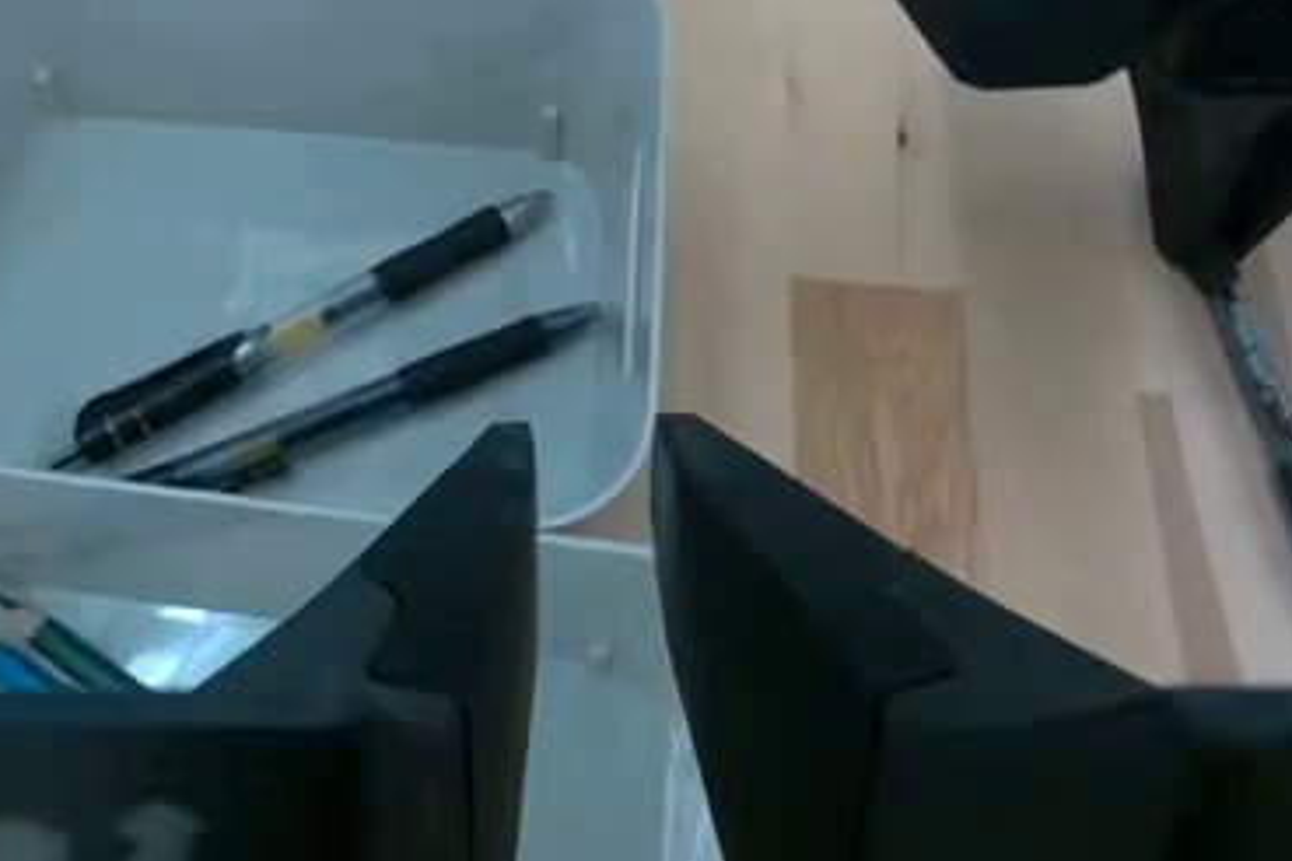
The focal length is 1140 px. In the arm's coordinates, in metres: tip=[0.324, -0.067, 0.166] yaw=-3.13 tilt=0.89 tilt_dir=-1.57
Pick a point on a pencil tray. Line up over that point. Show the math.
Pencil tray: pixel (127, 117)
Going straight down, the gripper lands at: (517, 745)
Error right in the image ≈ -0.113 m
Error up in the image ≈ 0.170 m
Image right, in the arm's axes = (cos(yaw), sin(yaw)) = (cos(-3.13), sin(-3.13)) = (-1.000, -0.012)
Image up, in the arm's axes = (-sin(yaw), cos(yaw)) = (0.012, -1.000)
Move = error right × image right + error up × image up = -0.113 × (-1.000, -0.012) + 0.170 × (0.012, -1.000) = (0.115, -0.169) m
Goal = tip + move = (0.324, -0.067) + (0.115, -0.169) = (0.439, -0.236) m
Length of the move = √(0.115² + (-0.169)²) = 0.204 m
Already lined up (within 0.02 m)? 0.204 ≥ 0.02, so no
